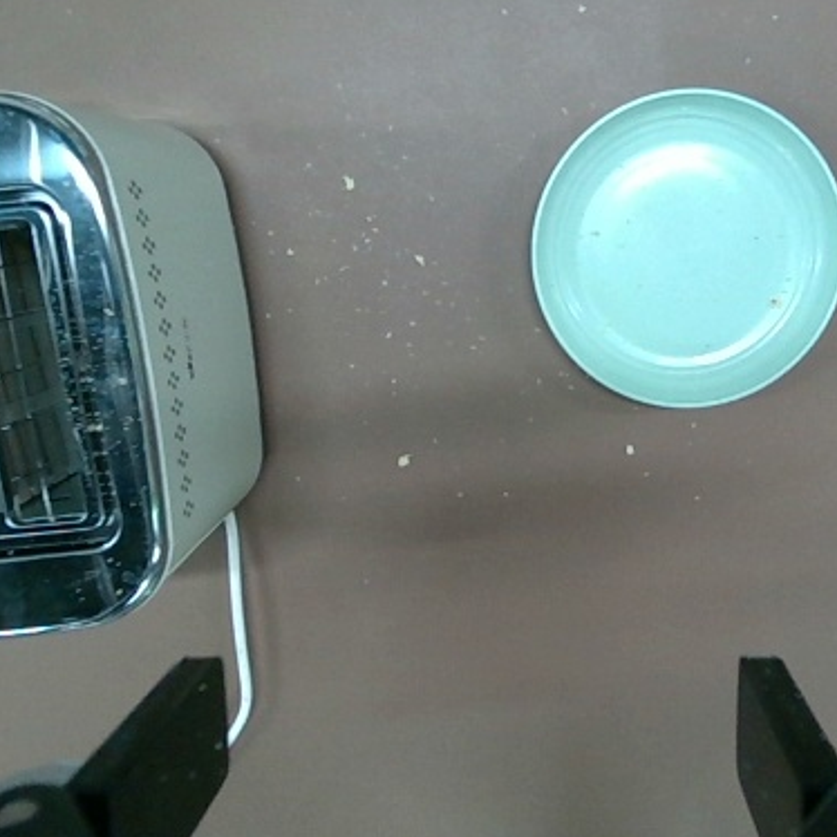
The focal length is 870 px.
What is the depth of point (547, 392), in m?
0.576
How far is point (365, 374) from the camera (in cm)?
57.0
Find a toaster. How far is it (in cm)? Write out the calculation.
Pixel: (68, 231)
Edges: (27, 97), (51, 629)
Apparent size = sqrt((51 - 27)^2 + (629 - 97)^2) = 533 px
Physical size: about 24.1 cm
Distance from the camera = focal length * physical size / apparent size = 870 * 24.1 / 533 = 39.3 cm
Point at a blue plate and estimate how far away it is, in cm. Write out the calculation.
Pixel: (690, 227)
Edges: (690, 90), (690, 406)
Apparent size = 406 - 90 = 316 px
Physical size: about 19.8 cm
Distance from the camera = focal length * physical size / apparent size = 870 * 19.8 / 316 = 54.5 cm
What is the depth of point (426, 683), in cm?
60.9
